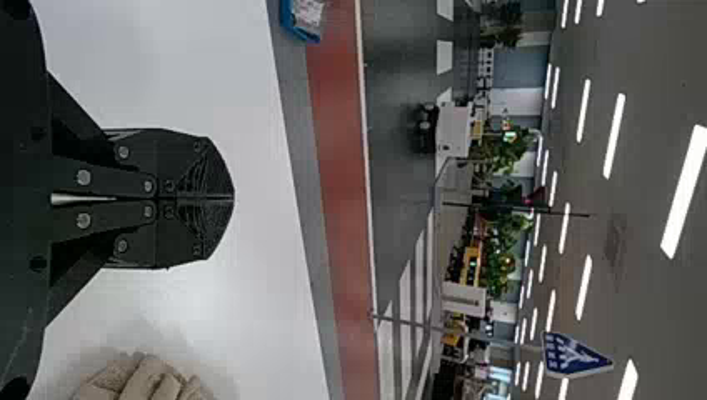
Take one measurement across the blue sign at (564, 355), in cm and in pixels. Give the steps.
Real size ≈ 40.6 cm
Opposite edges: (544, 355), (599, 355)
Size in pixels = 599 − 544 = 55 px
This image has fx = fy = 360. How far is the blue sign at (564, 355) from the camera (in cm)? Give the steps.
Distance = focal length × real size / size in pixels = 360 × 40.6 / 55 = 265.7 cm
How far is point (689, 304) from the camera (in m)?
3.130
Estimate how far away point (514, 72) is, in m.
12.813
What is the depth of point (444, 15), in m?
6.398
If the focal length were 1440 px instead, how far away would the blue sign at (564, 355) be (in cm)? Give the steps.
Distance = focal length × real size / size in pixels = 1440 × 40.6 / 55 = 1063.0 cm
